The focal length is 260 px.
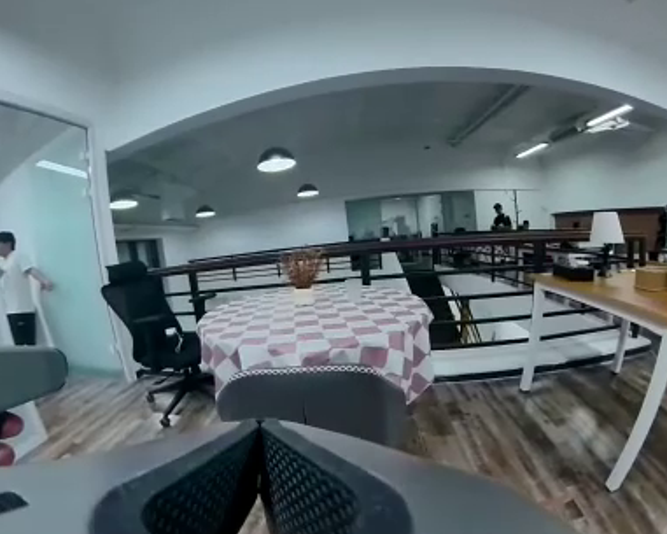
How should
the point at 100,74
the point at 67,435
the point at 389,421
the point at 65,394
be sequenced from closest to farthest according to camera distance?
the point at 389,421, the point at 67,435, the point at 65,394, the point at 100,74

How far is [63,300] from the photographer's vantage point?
5.179ft

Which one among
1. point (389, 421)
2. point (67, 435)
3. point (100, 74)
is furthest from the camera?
point (100, 74)

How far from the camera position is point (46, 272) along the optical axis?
1.522 metres

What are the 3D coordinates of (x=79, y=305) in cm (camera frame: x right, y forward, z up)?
(-216.6, 160.0, -30.8)

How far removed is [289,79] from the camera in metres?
1.654

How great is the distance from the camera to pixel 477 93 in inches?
158.56

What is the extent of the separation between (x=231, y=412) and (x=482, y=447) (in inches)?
52.37

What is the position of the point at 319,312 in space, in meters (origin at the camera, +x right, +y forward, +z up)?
(-0.053, 1.062, -0.184)

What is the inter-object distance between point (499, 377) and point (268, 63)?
2765mm

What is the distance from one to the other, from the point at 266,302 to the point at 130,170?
15.416 feet

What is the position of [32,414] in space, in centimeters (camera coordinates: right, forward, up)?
(-177.7, 79.3, -90.2)

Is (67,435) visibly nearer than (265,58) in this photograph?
Yes

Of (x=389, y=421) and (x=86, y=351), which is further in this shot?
(x=86, y=351)

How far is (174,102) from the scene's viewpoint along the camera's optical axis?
5.488 ft

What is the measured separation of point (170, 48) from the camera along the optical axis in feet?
5.337

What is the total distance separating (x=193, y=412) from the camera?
1425 millimetres

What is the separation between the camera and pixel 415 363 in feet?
2.987

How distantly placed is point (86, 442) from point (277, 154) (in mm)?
3434

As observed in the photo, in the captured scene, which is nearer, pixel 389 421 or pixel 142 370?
pixel 389 421

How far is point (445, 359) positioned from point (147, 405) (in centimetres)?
223.7

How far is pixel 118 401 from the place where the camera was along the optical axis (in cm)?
142.6

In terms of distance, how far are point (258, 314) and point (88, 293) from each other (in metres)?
1.781
